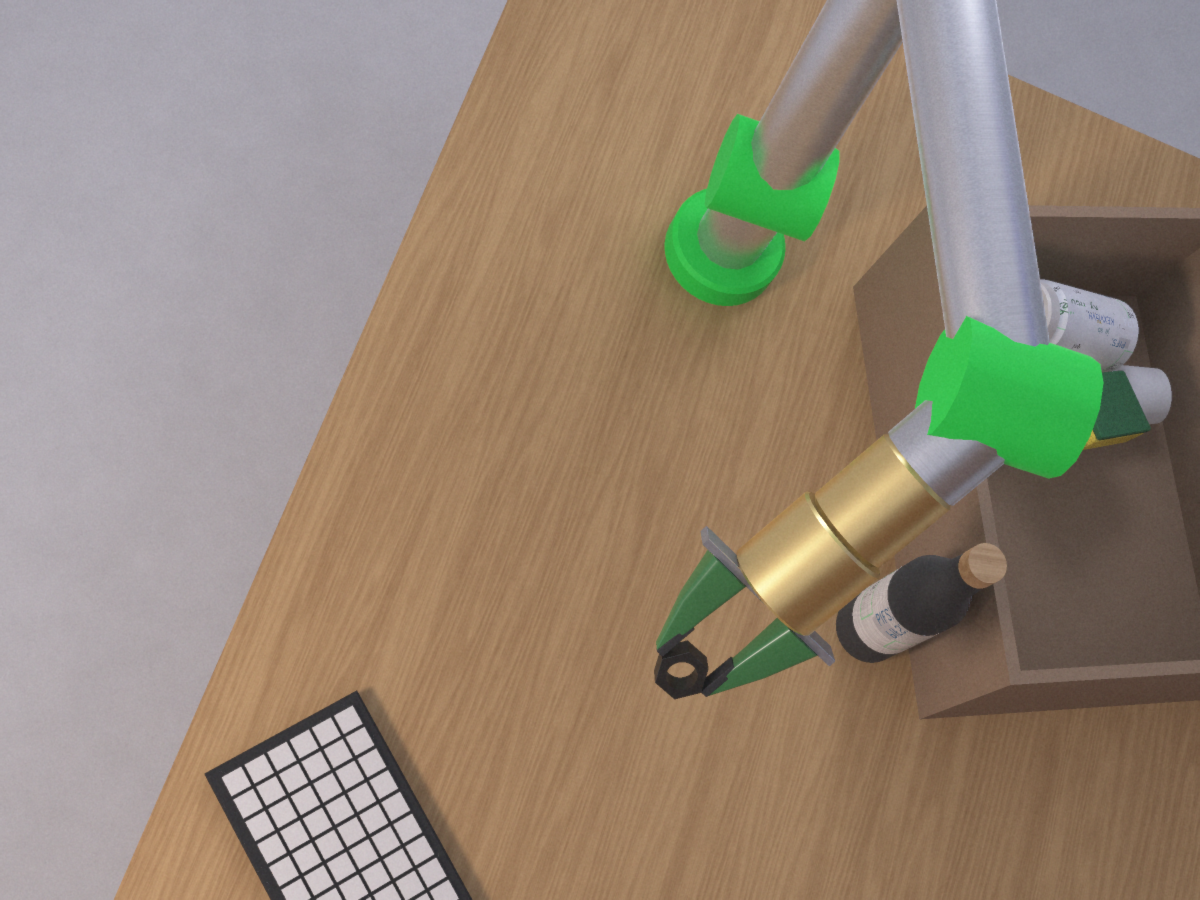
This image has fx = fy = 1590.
<question>the surface at (1102, 640) vs the bottle at pixel (916, 602), which is further away</question>
<answer>The surface at (1102, 640)</answer>
<question>In this picture, how far from the camera is the surface at (1186, 148)?</question>
<answer>About 2.40 m</answer>
<question>Estimate how far from the lens the nut at pixel (686, 683) is.</question>
<answer>About 1.07 m</answer>
<question>Need the farther of the surface at (210, 659) and the surface at (222, 718) from the camera.</question>
<answer>The surface at (210, 659)</answer>
<question>Quick one: depth of the surface at (971, 780)?</question>
<answer>About 1.34 m</answer>
<question>Estimate the distance that separates the bottle at pixel (916, 602) and the nut at pixel (686, 683).</question>
<answer>About 0.24 m</answer>
<question>Checking: how far is the surface at (222, 718) from the surface at (730, 188)?</question>
<answer>About 0.58 m</answer>
